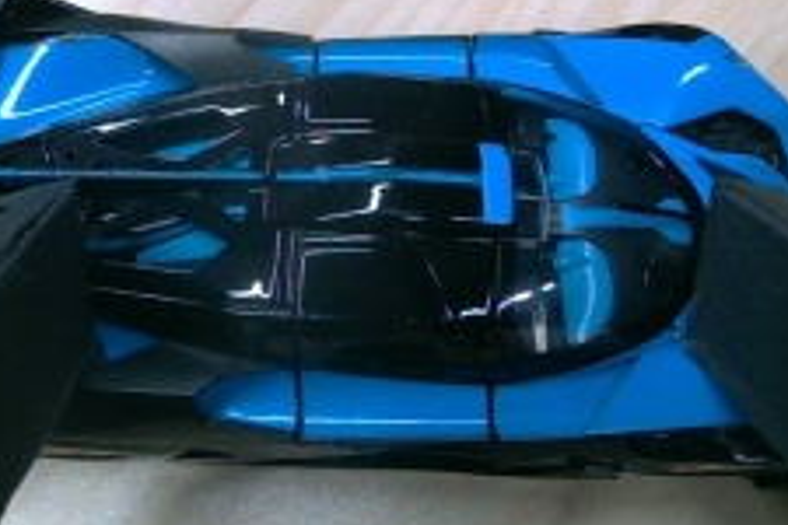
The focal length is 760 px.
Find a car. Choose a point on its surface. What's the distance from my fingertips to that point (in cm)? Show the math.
Where the fingertips would meet: pixel (383, 225), depth ≈ 11.4 cm
Car: pixel (394, 215), depth ≈ 10.3 cm
Forward = object depth - fingertip depth = 10.3 - 11.4 = -1.1 cm
Right of the fingertips ≈ 0.1 cm
Down from the fingertips ≈ -0.2 cm
Total distance = √(forward² + right² + down²) = √((-1.1)² + 0.1² + (-0.2)²) = 1.1 cm
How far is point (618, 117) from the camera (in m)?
0.11
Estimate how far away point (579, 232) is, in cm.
10.5
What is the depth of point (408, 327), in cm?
10.0
